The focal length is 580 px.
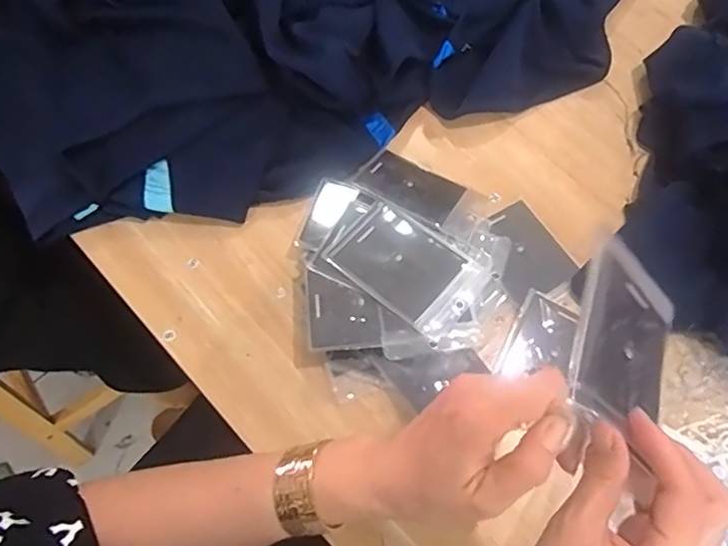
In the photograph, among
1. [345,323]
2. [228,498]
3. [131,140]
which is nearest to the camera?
[228,498]

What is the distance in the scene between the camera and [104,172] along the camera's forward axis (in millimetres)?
577

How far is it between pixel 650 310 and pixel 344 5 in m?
0.44

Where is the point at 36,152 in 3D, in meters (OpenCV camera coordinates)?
(-0.313, -0.116, 0.583)

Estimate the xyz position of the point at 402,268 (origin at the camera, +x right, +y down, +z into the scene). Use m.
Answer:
(0.036, -0.004, 0.536)

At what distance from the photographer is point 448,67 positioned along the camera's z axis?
62.1 cm

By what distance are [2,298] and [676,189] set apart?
722 mm

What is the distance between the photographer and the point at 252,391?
53.5 centimetres

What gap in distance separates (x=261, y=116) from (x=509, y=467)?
450 millimetres

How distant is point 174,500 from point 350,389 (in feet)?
0.71

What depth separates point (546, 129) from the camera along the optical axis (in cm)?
64.1

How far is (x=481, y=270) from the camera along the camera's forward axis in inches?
21.06

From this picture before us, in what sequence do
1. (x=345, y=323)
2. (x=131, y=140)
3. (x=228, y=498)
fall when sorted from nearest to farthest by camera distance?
1. (x=228, y=498)
2. (x=345, y=323)
3. (x=131, y=140)

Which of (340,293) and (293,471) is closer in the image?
(293,471)

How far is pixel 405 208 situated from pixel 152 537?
0.36 m

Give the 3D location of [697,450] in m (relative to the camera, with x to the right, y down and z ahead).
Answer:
(0.295, 0.157, 0.489)

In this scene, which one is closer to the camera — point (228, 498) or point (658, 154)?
point (228, 498)

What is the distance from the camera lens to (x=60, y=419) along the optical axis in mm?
1096

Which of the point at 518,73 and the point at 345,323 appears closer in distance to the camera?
the point at 345,323

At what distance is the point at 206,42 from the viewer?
0.57 m

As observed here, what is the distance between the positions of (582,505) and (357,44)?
49.4 cm

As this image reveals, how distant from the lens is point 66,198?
0.58m

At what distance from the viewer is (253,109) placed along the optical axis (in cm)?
59.7
